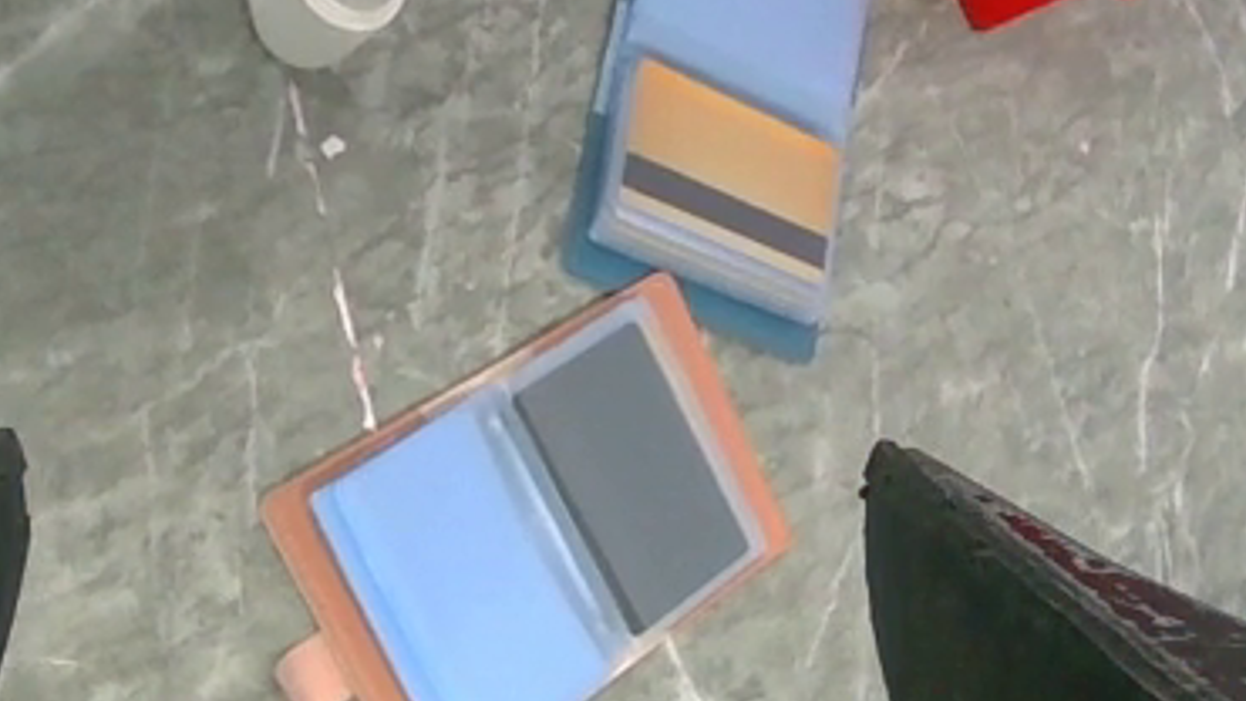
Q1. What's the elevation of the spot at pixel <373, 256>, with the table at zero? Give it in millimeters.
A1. About 0 millimetres.

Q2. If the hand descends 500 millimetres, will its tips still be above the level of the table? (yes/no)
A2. No.

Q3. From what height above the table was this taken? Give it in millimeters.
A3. About 404 millimetres.

